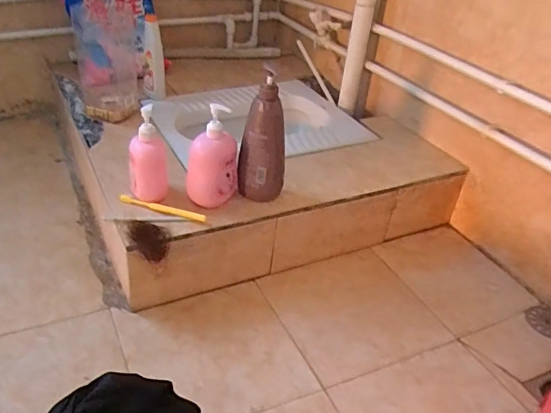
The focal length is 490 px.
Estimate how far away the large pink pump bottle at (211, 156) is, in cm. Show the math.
Opposite edges: (212, 103), (210, 209)
Actual size: about 19.4 cm
Size in the image = sqrt((212 - 210)^2 + (209 - 103)^2) = 106 px
Distance from the camera = focal length * actual size / size in the image = 490 * 19.4 / 106 = 89.7 cm
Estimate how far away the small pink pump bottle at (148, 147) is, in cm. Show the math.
Opposite edges: (145, 105), (150, 202)
Actual size: about 17.9 cm
Size in the image = sqrt((150 - 145)^2 + (202 - 105)^2) = 97 px
Distance from the camera = focal length * actual size / size in the image = 490 * 17.9 / 97 = 90.4 cm
